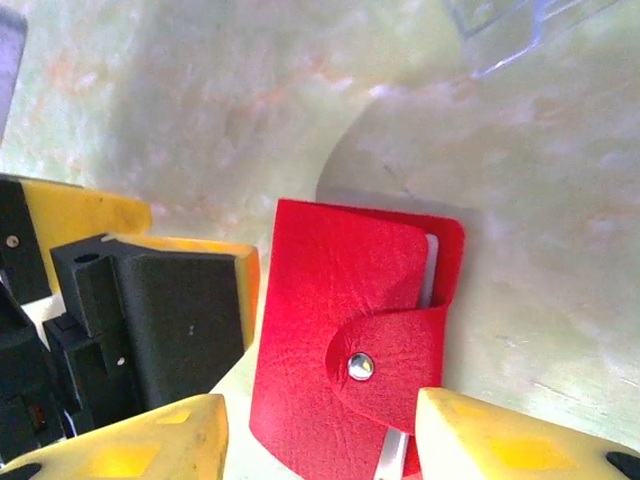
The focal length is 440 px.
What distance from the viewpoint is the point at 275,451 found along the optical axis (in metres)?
0.187

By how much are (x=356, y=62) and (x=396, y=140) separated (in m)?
0.040

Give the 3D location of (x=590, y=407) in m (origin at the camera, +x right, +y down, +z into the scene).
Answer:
(0.085, 0.053, 0.137)

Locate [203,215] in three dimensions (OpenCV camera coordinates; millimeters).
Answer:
(-63, -13, 236)

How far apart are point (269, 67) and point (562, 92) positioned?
0.421 feet

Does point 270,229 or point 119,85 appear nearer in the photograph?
point 270,229

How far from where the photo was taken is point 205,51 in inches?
9.26

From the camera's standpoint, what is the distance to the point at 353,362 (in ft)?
0.526

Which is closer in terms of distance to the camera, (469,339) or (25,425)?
(25,425)

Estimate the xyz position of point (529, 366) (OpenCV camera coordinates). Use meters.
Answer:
(0.071, 0.043, 0.147)

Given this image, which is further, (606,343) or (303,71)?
(303,71)

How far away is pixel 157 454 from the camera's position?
0.068 meters

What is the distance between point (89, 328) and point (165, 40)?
0.202 m

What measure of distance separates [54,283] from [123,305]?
11.7 cm

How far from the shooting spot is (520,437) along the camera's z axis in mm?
71

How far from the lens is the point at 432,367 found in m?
0.151

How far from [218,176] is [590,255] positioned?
171 millimetres

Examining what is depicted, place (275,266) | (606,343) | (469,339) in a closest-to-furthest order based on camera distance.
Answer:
(606,343) → (469,339) → (275,266)

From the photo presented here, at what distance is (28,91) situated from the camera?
35.2 centimetres

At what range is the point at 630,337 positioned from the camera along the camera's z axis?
13.2 centimetres

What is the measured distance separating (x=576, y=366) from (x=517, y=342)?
0.061 ft

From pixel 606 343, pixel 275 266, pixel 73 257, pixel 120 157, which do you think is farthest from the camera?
pixel 120 157

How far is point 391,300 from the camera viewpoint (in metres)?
0.156
